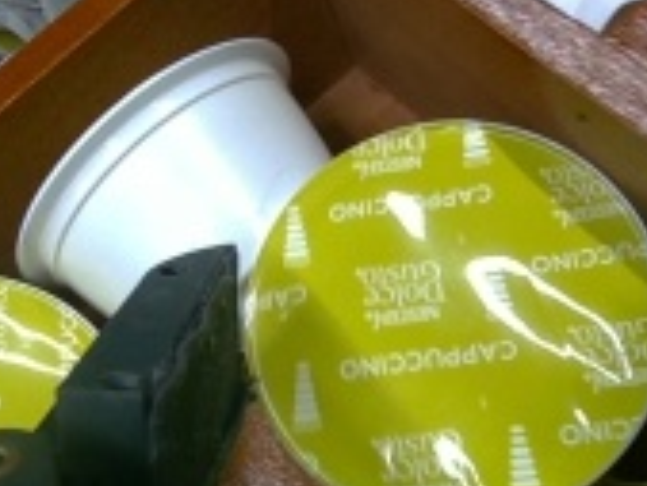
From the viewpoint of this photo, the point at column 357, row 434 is 4.0 inches away.
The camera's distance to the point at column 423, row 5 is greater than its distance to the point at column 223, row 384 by 1.1 inches.
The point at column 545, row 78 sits 4.0 inches from the camera.
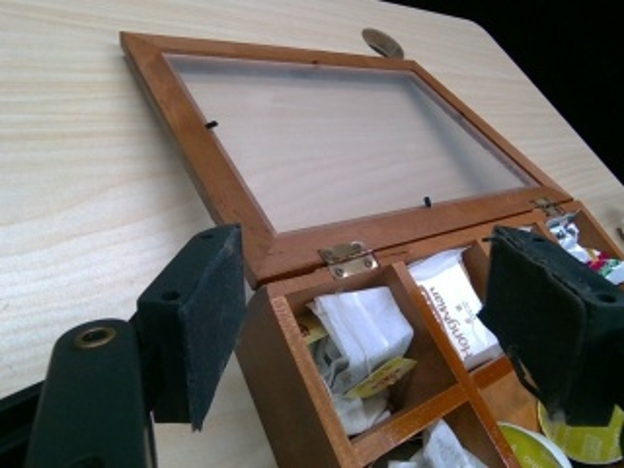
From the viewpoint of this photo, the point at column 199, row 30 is 12.2 inches away.
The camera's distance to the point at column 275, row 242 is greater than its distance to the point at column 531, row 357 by 3.6 inches.
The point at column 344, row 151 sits 11.8 inches from the camera.
